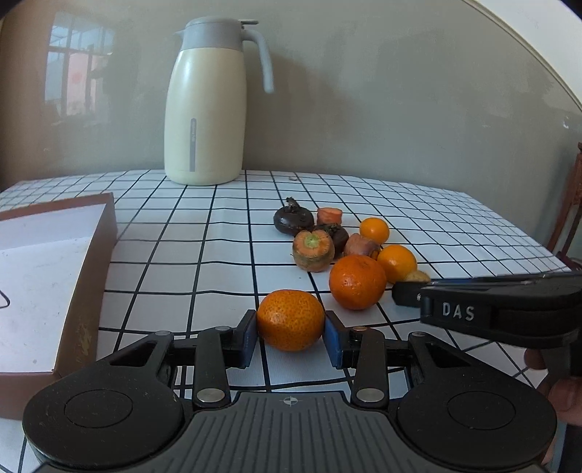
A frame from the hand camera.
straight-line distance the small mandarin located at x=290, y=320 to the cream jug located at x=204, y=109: 34 centimeters.
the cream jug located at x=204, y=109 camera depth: 34 centimeters.
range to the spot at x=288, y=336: 13 centimeters.
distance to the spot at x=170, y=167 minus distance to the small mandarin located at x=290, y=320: 26 centimeters.
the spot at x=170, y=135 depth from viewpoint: 36 centimeters.
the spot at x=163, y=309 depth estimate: 18 centimeters.
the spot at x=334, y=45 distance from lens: 42 centimeters.
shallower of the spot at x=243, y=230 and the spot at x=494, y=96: The spot at x=243, y=230.
